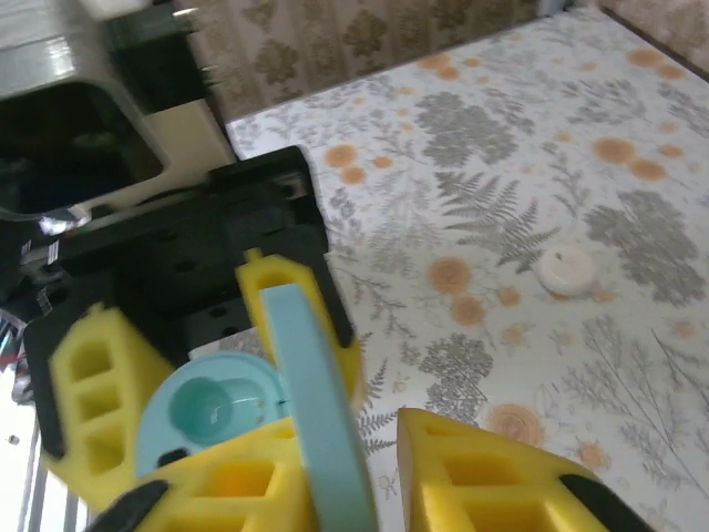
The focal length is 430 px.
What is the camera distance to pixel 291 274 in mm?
123

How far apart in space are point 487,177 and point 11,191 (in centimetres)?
44.4

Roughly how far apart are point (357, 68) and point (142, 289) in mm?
641

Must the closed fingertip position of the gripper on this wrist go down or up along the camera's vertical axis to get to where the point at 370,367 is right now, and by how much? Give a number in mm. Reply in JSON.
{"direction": "down", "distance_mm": 52}

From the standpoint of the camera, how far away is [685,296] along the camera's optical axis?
0.361 meters

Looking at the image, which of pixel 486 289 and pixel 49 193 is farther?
pixel 486 289

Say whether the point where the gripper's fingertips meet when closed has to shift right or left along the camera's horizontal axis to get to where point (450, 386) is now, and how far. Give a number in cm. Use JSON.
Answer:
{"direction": "right", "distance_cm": 7.4}

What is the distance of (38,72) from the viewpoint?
7.5 centimetres

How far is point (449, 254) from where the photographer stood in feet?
1.391

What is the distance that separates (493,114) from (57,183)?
1.707 feet

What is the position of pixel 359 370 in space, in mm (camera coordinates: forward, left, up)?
(119, 0, -29)

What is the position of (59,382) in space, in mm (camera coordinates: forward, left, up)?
(111, 78, -31)

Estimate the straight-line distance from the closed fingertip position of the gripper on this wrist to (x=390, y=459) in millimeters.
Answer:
260

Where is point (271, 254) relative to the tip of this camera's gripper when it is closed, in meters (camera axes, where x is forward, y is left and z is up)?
(0.032, 0.026, 0.039)

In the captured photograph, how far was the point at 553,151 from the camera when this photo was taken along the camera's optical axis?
480mm

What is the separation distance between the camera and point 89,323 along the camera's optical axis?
0.117 m

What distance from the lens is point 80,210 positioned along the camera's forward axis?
0.441 feet

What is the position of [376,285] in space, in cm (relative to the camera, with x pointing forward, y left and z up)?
(41.7, -1.8, -1.9)

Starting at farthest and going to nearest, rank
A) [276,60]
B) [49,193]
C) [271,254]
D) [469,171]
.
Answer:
[276,60] → [469,171] → [271,254] → [49,193]

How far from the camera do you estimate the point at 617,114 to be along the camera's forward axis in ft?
1.627

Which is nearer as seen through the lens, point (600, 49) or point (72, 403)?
point (72, 403)

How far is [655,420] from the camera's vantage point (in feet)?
1.024

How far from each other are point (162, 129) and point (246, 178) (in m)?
0.031

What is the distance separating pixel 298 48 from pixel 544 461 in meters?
0.685

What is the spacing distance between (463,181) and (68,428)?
17.12 inches

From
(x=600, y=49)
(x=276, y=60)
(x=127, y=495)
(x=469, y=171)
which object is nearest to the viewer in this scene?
(x=127, y=495)
